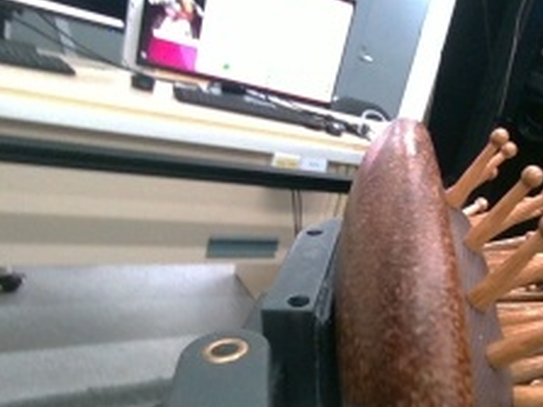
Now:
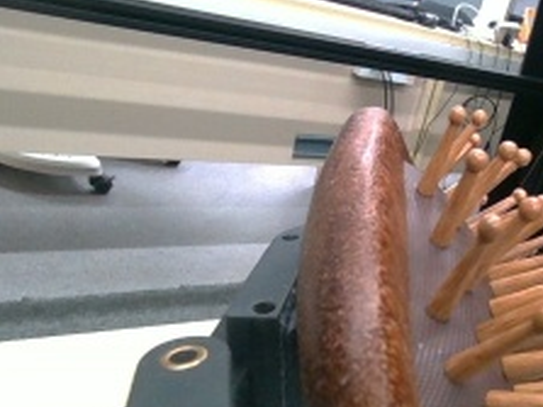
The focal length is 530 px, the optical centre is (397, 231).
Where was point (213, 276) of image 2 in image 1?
[123, 376]
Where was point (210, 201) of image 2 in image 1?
[126, 294]
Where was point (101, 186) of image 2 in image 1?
[8, 284]
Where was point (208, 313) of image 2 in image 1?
out of view
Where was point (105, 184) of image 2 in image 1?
[14, 281]
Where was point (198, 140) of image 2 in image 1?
[110, 245]
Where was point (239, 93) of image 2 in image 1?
[153, 202]
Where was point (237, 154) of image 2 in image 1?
[150, 257]
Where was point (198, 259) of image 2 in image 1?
[109, 358]
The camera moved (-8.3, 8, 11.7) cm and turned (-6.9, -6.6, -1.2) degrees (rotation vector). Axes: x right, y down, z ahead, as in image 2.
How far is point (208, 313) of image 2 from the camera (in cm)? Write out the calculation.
In image 1: out of view, so can't triangulate
Estimated depth: about 131.6 cm
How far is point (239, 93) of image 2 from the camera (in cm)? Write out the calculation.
In image 1: (153, 202)
Lens distortion: small
Corrected for the turn = (153, 202) rotated by (6.9, 6.6, 1.2) degrees = (222, 136)
Parallax in y = 136 - 93 = 43 px
Pixels from centre = 136 - 231 = -95 px
Depth = (focal length * move down - pixels from centre * move ahead) / parallax = (530 * 8 - (-95) * 11.7) / 43 = (4240 - (-1111.5)) / 43 = 5351.5 / 43 = 124.5 cm
